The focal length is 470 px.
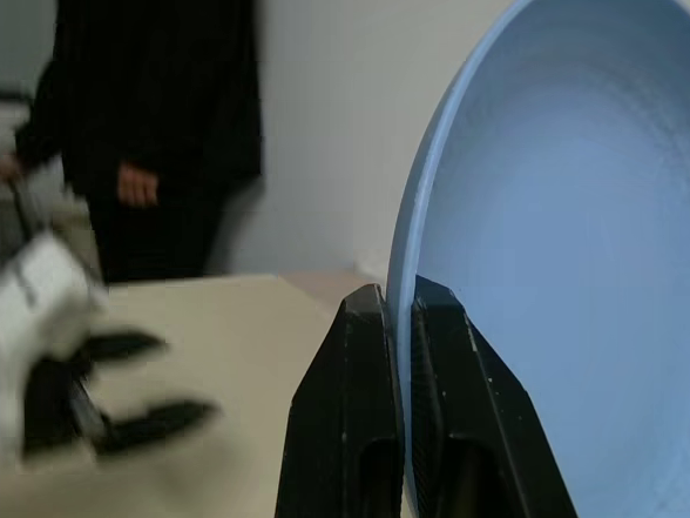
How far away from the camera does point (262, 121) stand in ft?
3.536

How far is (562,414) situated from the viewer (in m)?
0.138

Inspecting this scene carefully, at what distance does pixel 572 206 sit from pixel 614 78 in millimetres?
44

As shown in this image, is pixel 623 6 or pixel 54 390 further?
pixel 54 390

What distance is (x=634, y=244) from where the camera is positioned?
0.159 metres

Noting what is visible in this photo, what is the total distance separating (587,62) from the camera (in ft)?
0.448

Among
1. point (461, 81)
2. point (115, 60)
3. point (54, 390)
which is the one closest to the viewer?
point (461, 81)

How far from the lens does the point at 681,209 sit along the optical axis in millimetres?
170

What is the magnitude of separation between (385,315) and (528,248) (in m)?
0.073

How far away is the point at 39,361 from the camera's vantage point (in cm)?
22.4

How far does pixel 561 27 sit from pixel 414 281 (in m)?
0.091

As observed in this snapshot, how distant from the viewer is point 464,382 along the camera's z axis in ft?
0.212

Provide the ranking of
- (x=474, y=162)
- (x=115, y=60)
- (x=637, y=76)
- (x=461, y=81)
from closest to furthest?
(x=461, y=81)
(x=474, y=162)
(x=637, y=76)
(x=115, y=60)

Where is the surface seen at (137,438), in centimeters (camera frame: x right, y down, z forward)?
(-11.3, 9.8, 25.0)

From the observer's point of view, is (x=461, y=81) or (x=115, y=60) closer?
(x=461, y=81)

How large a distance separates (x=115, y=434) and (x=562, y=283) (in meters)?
0.230

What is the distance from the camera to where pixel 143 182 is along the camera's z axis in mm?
941

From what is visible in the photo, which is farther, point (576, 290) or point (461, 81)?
point (576, 290)

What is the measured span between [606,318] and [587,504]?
0.058 m

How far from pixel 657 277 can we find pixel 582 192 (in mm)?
51

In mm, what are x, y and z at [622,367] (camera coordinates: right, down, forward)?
(94, 36, 154)

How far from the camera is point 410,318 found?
77 mm

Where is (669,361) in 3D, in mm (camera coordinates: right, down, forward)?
(118, 37, 165)
